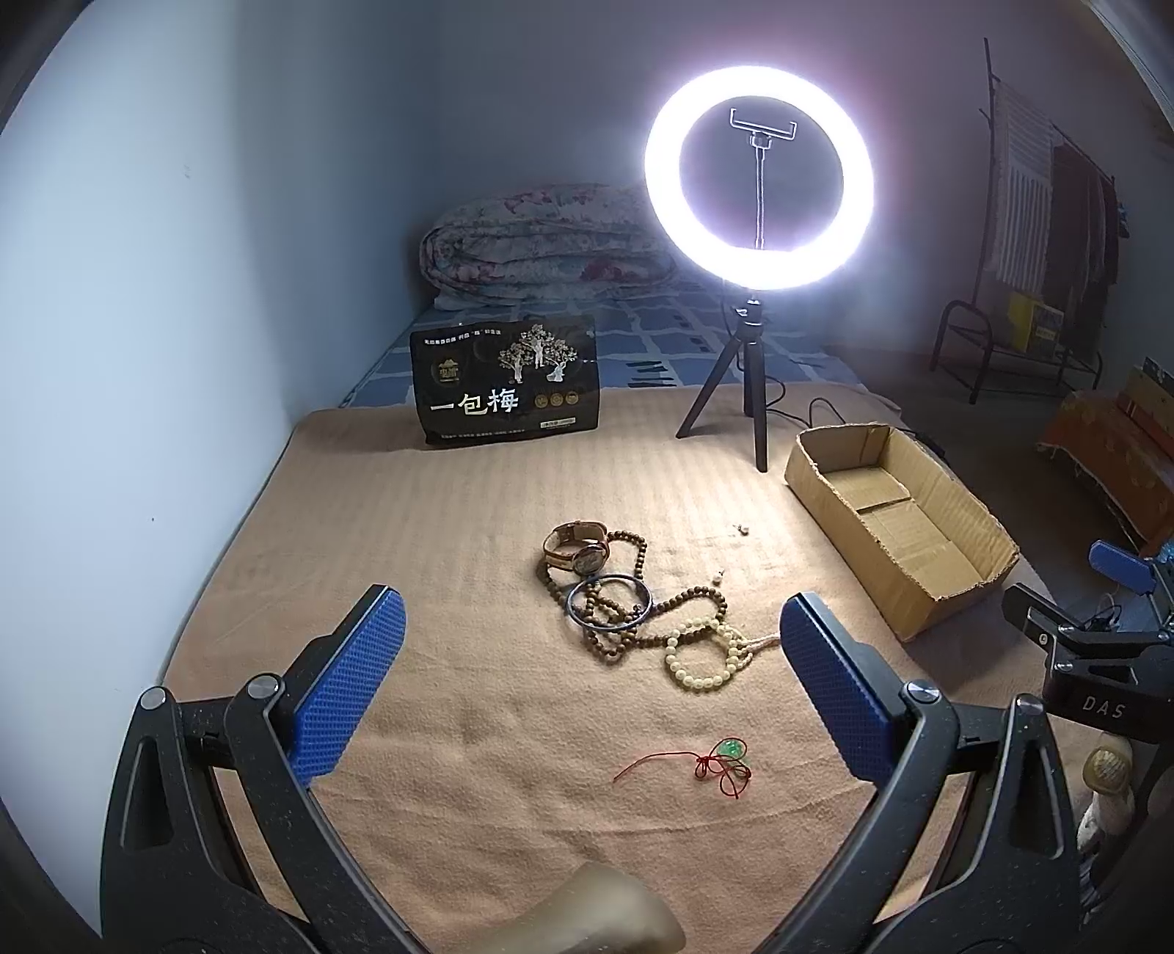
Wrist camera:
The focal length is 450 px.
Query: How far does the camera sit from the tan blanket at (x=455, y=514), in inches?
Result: 18.4
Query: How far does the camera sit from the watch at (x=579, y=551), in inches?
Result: 15.5
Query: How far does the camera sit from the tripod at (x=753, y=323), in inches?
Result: 19.3
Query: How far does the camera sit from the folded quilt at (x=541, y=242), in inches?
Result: 42.9
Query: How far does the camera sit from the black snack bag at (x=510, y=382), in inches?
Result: 21.9
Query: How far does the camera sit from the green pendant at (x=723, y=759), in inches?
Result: 9.8
